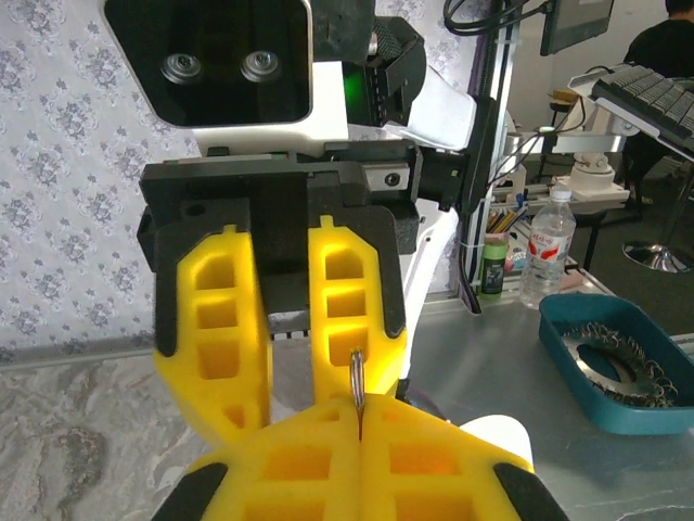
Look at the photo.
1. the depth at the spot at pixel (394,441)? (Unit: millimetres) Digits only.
71
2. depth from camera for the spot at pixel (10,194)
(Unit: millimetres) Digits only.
612
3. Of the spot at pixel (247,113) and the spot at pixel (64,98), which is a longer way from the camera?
spot at pixel (64,98)
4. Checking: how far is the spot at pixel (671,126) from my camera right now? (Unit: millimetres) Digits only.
487
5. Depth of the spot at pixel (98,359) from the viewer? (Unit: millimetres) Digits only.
679
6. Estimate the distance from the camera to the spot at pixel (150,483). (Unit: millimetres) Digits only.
500
